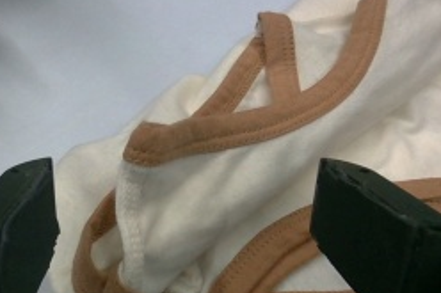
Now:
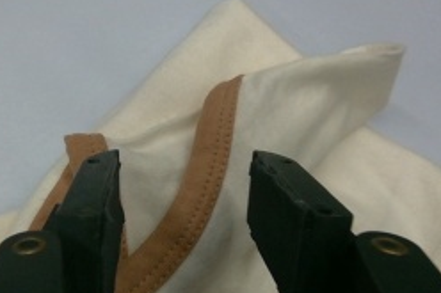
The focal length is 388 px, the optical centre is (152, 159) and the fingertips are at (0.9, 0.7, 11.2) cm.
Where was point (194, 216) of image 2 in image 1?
[354, 70]
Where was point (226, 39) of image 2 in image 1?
out of view
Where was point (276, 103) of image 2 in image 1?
[418, 4]
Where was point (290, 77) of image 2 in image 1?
out of view
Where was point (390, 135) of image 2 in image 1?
out of view
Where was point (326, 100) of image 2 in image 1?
out of view
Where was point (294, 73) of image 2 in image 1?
out of view
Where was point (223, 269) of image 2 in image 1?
[361, 132]
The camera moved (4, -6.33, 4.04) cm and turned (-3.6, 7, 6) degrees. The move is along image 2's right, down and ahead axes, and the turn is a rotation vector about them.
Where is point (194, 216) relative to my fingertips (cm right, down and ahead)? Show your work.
Same point in image 1: (354, 70)
Lens distortion: small
With the camera's turn undone = (354, 70) rotated by (3.6, -7, -6) degrees = (289, 32)
Shift in y = 32 - 216 = -184 px
Pixels from centre = 32 - 159 = -127 px
Depth = (focal length · move down - pixels from centre · move ahead) / shift = (388 · (-6.33) - (-127) · 4.04) / (-184) = (-2456.04 - (-513.08)) / (-184) = -1942.96 / (-184) = 10.6 cm
Right of the camera = (x - centre x) · depth / focal length = (194 - 152) · 10.6 / 388 = 1.1 cm
Down from the camera = (y - centre y) · depth / focal length = (216 - 159) · 10.6 / 388 = 1.6 cm
Offset = (right, down, depth) - fingertips = (1.1, 1.6, 10.6) - (0.9, 0.7, 11.2) = (0.2, 0.9, -0.6) cm
Would the fingertips close on that exact spot? yes
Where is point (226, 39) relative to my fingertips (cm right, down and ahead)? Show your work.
Same point in image 1: out of view, so can't triangulate
Depth by eye ≈ 16.4 cm
Right of the camera = (x - centre x) · depth / focal length = (226 - 152) · 16.4 / 388 = 3.1 cm
Down from the camera = (y - centre y) · depth / focal length = (39 - 159) · 16.4 / 388 = -5.1 cm
Offset = (right, down, depth) - fingertips = (3.1, -5.1, 16.4) - (0.9, 0.7, 11.2) = (2.2, -5.8, 5.2) cm
Would the fingertips close on that exact spot? no
